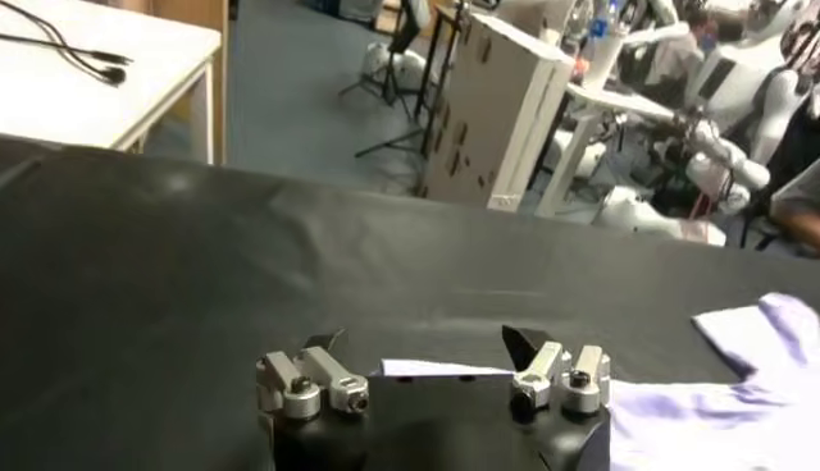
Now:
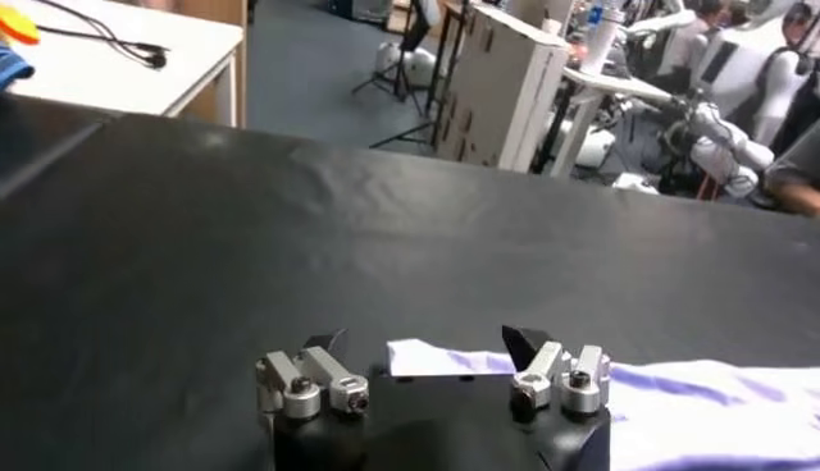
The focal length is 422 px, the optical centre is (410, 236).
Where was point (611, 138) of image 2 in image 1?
[603, 149]
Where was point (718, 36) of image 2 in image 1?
[715, 52]
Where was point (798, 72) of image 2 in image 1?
[797, 91]
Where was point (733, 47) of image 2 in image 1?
[731, 65]
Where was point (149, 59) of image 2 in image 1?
[105, 72]
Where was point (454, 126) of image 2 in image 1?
[446, 137]
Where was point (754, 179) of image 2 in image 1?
[747, 197]
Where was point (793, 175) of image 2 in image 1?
[802, 205]
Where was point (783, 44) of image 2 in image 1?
[782, 63]
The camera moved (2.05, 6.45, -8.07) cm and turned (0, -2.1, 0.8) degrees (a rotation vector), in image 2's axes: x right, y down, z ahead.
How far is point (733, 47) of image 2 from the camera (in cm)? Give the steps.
Same point in image 1: (731, 65)
Lens distortion: small
With the camera's turn undone = (731, 65) rotated by (0, 2.1, -0.8) degrees = (754, 55)
Parallax in x = 754 - 733 = 21 px
Pixels from centre = 754 - 410 = 344 px
Depth = (focal length * move right - pixels from centre * move ahead) / parallax = (422 * 2.05 - 344 * (-8.07)) / 21 = (865.1 - (-2776.08)) / 21 = 3641.18 / 21 = 173.4 cm
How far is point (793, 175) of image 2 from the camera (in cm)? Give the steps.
Same point in image 1: (802, 205)
Lens distortion: small
With the camera's turn undone = (802, 205) rotated by (0, 2.1, -0.8) degrees = (831, 198)
Parallax in x = 831 - 793 = 38 px
Pixels from centre = 831 - 410 = 421 px
Depth = (focal length * move right - pixels from centre * move ahead) / parallax = (422 * 2.05 - 421 * (-8.07)) / 38 = (865.1 - (-3397.47)) / 38 = 4262.57 / 38 = 112.2 cm
